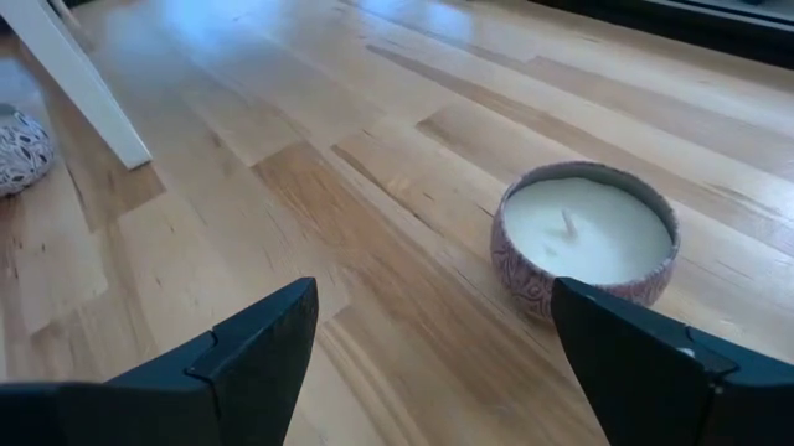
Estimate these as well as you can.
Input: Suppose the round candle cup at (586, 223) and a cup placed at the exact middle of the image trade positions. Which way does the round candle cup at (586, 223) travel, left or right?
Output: Left.
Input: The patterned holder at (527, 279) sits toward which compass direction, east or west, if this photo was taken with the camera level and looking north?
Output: East.
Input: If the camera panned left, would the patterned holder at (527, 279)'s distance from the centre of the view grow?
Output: Yes.
